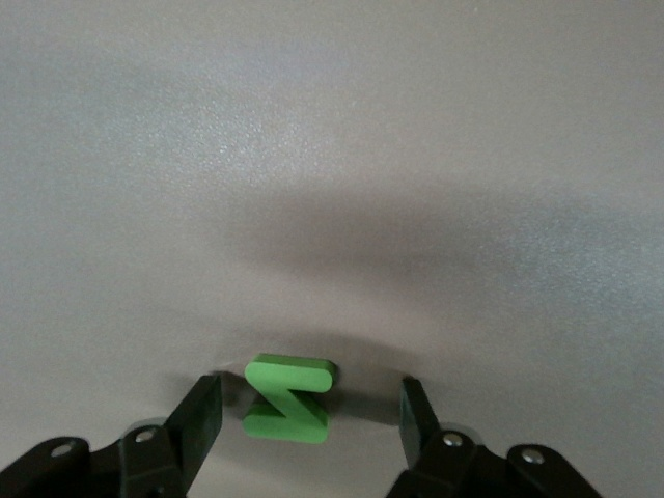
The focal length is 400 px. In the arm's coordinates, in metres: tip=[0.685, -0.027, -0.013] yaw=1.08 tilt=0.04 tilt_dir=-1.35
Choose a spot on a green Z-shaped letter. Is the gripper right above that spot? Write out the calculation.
Green Z-shaped letter: pixel (288, 399)
Where the gripper would land: (310, 405)
Offset right in the image ≈ -0.006 m
Offset up in the image ≈ 0.011 m
Image right, in the arm's axes = (cos(yaw), sin(yaw)) = (cos(1.08), sin(1.08)) = (0.471, 0.882)
Image up, in the arm's axes = (-sin(yaw), cos(yaw)) = (-0.882, 0.471)
Move = offset right × image right + offset up × image up = -0.006 × (0.471, 0.882) + 0.011 × (-0.882, 0.471) = (-0.013, 0.000) m
New position = tip + move = (0.685, -0.027) + (-0.013, 0.000) = (0.672, -0.027) m
Length of the move = √((-0.013)² + 0.000²) = 0.013 m
Lined up (within 0.02 m)? 0.013 < 0.02, so yes
